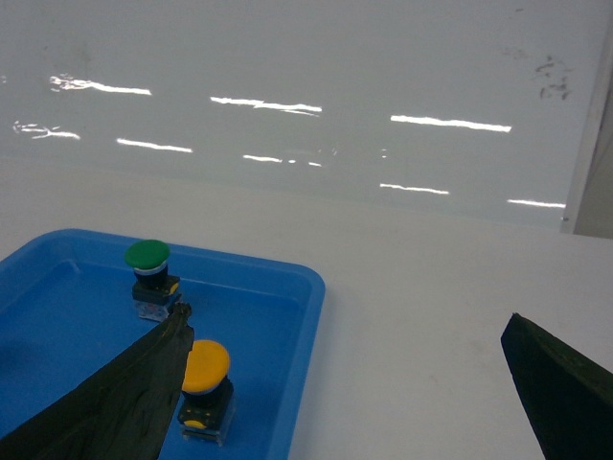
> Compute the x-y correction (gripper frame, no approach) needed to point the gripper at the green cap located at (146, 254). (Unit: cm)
The alignment correction needed for the green cap located at (146, 254) in the gripper frame is 15.9 cm to the left and 11.4 cm down.
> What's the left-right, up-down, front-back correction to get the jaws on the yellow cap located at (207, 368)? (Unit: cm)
Looks like 7.7 cm to the left, 12.6 cm down and 9.4 cm forward.
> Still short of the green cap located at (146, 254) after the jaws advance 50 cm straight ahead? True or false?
false
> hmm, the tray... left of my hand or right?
Left, that's it.
